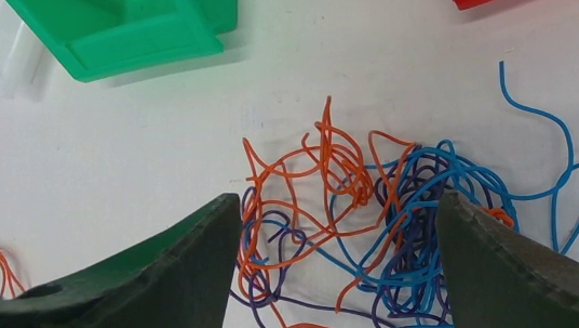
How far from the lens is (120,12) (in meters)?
0.348

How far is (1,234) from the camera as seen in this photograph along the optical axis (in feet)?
1.333

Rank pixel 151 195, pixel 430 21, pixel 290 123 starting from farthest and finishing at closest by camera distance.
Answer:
pixel 151 195 → pixel 290 123 → pixel 430 21

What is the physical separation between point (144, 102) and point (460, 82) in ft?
0.715

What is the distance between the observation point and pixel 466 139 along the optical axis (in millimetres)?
221

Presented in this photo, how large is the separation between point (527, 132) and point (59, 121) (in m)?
0.338

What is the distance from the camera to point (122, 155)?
0.343 m

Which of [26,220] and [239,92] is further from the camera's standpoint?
[26,220]

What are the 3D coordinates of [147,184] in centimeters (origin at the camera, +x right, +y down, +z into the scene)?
(-9.5, 1.3, 32.8)

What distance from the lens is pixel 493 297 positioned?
0.092 meters

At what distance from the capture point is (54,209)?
1.231ft

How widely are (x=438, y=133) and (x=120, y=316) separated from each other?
0.189m

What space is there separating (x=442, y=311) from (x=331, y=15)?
0.170 metres

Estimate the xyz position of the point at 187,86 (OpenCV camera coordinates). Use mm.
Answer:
(-67, -52, 318)

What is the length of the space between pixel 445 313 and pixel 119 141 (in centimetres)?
25.1

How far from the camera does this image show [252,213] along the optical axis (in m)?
0.275

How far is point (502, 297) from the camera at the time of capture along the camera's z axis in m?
0.086

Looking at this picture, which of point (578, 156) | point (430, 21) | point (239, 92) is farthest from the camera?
point (239, 92)

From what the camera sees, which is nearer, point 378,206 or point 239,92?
point 378,206

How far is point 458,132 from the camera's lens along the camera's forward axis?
0.223m

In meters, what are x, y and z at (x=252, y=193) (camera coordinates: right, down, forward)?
(-0.021, 0.017, 0.283)

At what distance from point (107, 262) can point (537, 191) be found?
18.3cm

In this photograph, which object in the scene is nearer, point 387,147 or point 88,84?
point 387,147
